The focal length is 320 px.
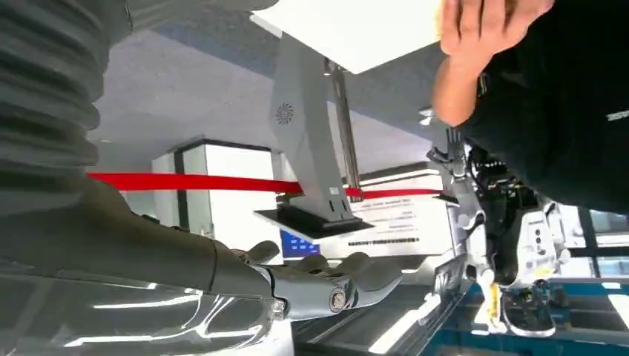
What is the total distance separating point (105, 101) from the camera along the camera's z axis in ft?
6.772

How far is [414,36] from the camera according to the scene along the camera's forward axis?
41.9cm

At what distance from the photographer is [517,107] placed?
63.4 centimetres

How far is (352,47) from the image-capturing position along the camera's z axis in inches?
16.51

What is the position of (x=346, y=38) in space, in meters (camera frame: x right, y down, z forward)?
(0.039, -0.175, 0.396)

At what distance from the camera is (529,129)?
0.642 meters

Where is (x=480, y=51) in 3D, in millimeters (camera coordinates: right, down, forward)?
(204, -159, 392)

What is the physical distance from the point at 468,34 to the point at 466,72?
0.134m

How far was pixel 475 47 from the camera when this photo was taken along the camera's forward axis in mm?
380

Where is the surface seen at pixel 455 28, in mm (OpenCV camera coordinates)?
(161, -173, 362)

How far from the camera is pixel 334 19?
356 millimetres

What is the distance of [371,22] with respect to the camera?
0.373m

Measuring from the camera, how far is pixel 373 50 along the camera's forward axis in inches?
17.22
